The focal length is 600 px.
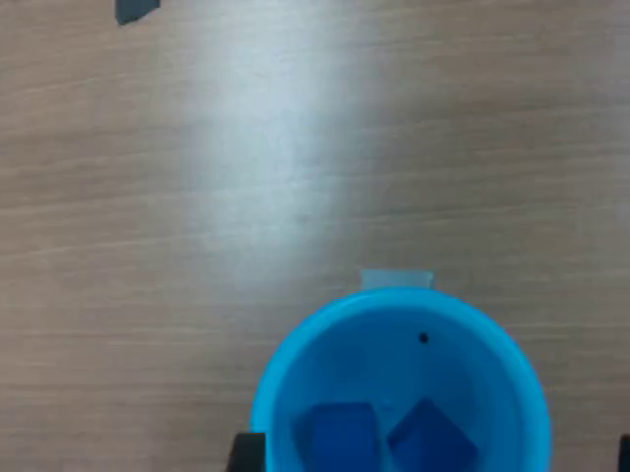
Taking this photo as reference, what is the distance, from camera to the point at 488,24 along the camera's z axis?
11.50 inches

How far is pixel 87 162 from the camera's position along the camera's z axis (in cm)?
30.0

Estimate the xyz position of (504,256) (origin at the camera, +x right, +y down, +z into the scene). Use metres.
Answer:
(0.088, 0.008, 0.280)

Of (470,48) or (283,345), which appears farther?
(470,48)

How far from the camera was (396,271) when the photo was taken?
11.12 inches

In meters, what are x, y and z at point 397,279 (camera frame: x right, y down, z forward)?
(0.039, 0.020, 0.282)

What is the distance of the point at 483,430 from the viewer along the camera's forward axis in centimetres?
25.1

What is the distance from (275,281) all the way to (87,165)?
0.110 meters

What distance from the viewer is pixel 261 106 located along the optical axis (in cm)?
29.7

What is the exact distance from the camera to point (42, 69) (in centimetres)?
30.8

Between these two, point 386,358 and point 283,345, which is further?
point 386,358

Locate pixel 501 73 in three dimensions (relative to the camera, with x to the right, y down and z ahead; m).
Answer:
(0.089, -0.079, 0.289)

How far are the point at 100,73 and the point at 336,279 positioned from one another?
158mm

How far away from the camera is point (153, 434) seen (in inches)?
11.15

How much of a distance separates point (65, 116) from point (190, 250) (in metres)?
0.094

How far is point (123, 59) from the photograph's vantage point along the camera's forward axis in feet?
1.001

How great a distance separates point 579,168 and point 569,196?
0.014m

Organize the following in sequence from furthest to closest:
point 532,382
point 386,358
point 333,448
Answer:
1. point 386,358
2. point 333,448
3. point 532,382

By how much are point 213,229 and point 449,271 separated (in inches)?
4.50

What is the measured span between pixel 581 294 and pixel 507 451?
9.1cm

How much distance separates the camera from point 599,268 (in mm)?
276

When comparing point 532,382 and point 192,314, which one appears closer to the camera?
point 532,382

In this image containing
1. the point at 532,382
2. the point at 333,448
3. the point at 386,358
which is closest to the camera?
the point at 532,382
